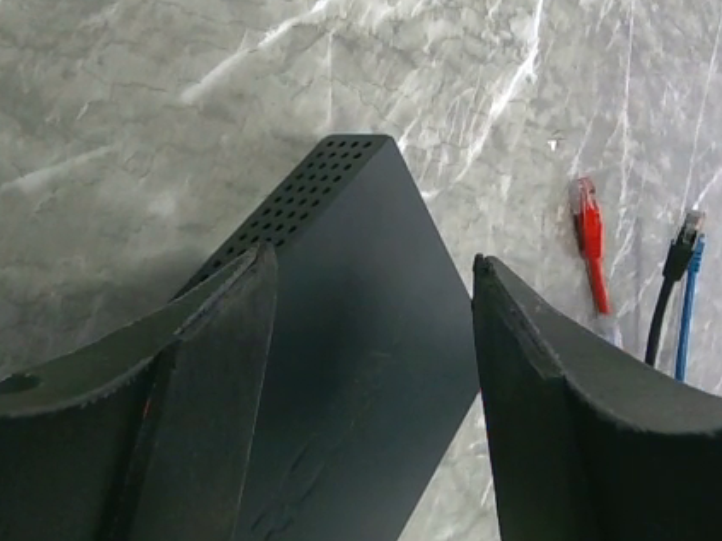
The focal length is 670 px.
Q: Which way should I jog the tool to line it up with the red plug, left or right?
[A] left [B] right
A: B
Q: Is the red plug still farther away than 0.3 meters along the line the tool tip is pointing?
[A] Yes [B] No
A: B
